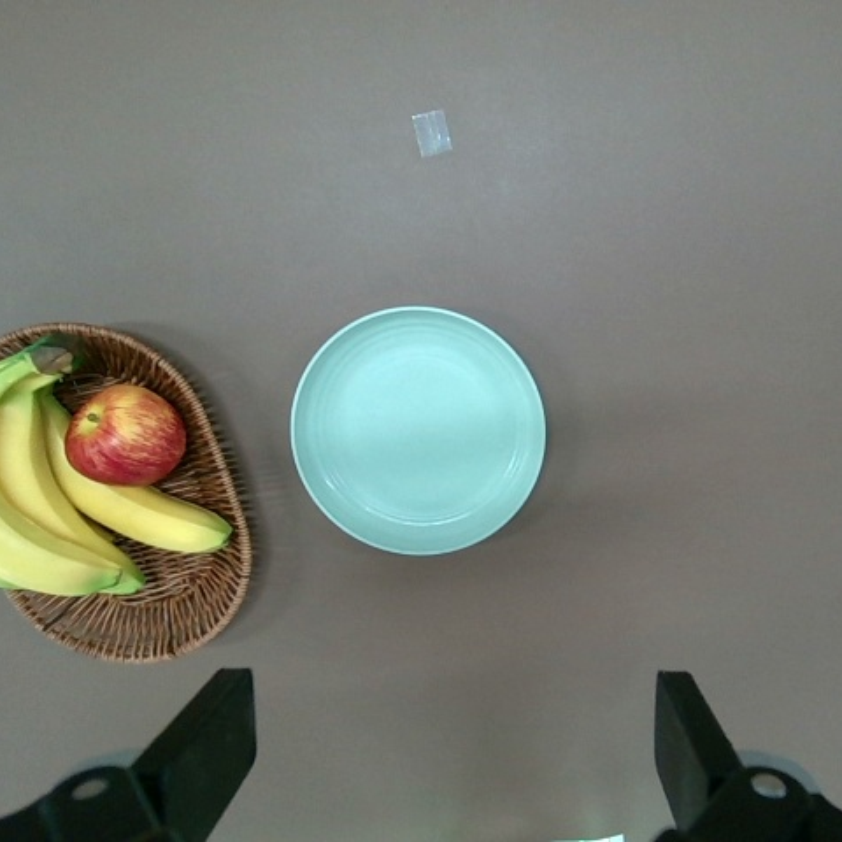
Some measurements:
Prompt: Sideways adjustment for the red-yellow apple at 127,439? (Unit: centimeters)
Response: left 25.2 centimeters

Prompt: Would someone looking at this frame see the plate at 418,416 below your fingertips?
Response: no

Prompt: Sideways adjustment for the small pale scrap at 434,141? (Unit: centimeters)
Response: left 4.0 centimeters

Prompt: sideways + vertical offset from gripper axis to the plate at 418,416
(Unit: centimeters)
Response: left 5.6 centimeters, then up 3.8 centimeters

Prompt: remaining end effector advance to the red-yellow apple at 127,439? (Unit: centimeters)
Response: around 31.3 centimeters

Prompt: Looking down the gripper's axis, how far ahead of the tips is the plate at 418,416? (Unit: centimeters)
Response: around 38.7 centimeters

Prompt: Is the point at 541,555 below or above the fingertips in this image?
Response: above

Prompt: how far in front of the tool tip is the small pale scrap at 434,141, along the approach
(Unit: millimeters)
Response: around 364 millimeters

